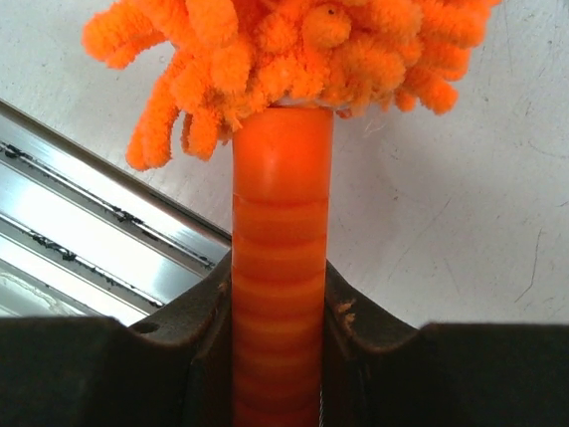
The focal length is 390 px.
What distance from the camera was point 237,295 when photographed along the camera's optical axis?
0.10 m

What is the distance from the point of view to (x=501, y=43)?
0.18 metres

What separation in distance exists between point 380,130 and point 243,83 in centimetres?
11.7

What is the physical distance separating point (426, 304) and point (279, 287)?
127mm

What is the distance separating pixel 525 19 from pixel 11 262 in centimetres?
26.0

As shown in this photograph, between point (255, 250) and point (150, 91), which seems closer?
point (255, 250)

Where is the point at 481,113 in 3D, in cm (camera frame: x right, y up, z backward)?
(9.2, 4.6, -18.2)

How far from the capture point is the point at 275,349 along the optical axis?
0.10 m

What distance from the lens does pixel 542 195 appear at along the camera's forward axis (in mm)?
189

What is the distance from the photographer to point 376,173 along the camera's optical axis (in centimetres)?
18.4

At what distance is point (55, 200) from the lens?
0.585 feet

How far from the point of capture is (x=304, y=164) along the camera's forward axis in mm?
90

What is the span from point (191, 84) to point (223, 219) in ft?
0.36

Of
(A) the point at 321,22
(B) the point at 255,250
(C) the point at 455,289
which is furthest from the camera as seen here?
(C) the point at 455,289

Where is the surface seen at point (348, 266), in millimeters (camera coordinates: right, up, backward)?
(31, -25, -190)

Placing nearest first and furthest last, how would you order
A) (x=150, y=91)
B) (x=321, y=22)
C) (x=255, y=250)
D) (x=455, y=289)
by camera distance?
1. (x=321, y=22)
2. (x=255, y=250)
3. (x=150, y=91)
4. (x=455, y=289)

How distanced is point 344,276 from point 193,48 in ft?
0.45

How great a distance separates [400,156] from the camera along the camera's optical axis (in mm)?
183

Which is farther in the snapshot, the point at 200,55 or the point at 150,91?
the point at 150,91

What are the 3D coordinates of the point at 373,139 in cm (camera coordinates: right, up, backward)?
(4.1, 3.4, -18.1)

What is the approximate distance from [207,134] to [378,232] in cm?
12.1

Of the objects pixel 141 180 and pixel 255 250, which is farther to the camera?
pixel 141 180

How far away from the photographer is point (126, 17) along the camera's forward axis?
0.08 metres
